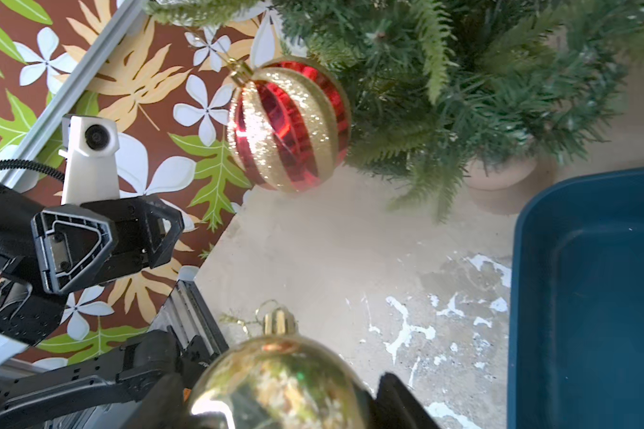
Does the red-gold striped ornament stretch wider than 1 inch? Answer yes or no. Yes.
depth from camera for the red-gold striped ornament 6.5 inches or so.
